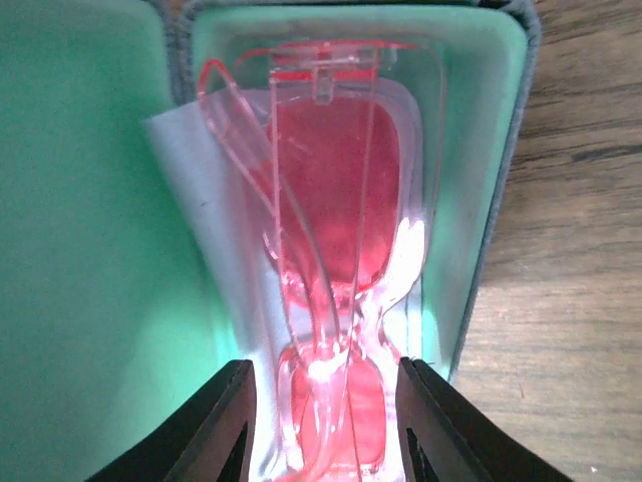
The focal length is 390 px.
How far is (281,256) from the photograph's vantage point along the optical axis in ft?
0.340

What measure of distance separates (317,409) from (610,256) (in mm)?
90

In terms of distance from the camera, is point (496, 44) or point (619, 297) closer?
point (496, 44)

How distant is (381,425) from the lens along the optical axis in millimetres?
123

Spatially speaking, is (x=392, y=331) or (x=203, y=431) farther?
(x=392, y=331)

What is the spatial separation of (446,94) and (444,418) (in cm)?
6.5

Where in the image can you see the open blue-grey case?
(80, 251)

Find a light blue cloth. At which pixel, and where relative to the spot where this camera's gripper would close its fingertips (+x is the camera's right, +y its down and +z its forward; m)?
(186, 171), offset (-0.033, -0.051, -0.004)

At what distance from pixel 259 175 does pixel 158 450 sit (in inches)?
2.42

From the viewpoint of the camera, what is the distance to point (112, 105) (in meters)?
0.084

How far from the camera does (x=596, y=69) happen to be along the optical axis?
0.076 meters

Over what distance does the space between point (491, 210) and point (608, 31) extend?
0.129 ft

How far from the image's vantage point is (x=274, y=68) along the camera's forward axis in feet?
0.285

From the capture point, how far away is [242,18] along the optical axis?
0.264 feet

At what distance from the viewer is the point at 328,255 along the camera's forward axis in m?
0.102

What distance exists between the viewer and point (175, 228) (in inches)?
3.97

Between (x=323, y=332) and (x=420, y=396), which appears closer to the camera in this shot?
(x=420, y=396)

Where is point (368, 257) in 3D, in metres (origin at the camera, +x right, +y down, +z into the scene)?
(0.013, 0.004, 0.101)

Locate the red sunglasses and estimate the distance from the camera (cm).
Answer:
(337, 191), 9.6 cm

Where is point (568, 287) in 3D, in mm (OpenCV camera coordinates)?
(63, 12, 98)
